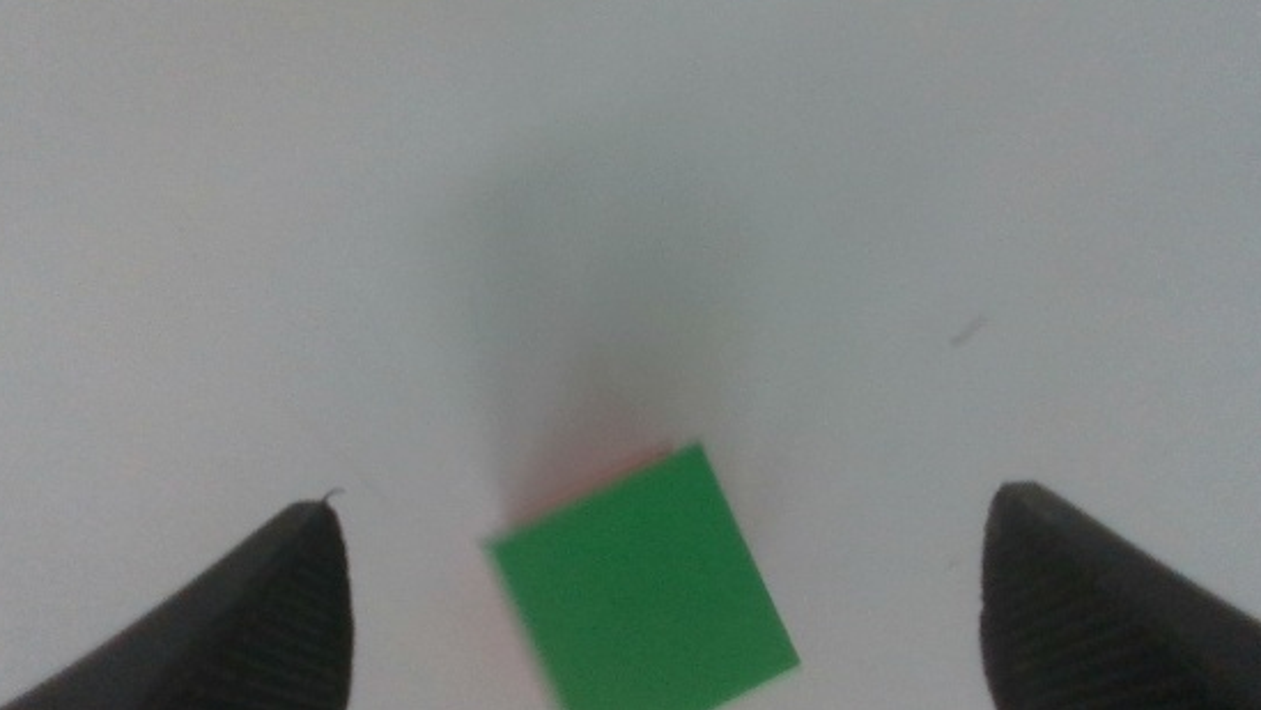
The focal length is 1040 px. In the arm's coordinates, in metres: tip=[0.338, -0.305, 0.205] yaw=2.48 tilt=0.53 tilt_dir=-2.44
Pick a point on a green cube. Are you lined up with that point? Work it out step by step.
Green cube: pixel (637, 589)
Where the gripper would land: (604, 530)
Offset right in the image ≈ 0.006 m
Offset up in the image ≈ -0.011 m
Image right, in the arm's axes = (cos(yaw), sin(yaw)) = (cos(2.48), sin(2.48)) = (-0.789, 0.614)
Image up, in the arm's axes = (-sin(yaw), cos(yaw)) = (-0.614, -0.789)
Move = offset right × image right + offset up × image up = 0.006 × (-0.789, 0.614) + (-0.011) × (-0.614, -0.789) = (0.002, 0.012) m
Target = tip + move = (0.338, -0.305) + (0.002, 0.012) = (0.340, -0.293) m
Length of the move = √(0.002² + 0.012²) = 0.012 m
Lined up (within 0.02 m)? 0.012 < 0.02, so yes
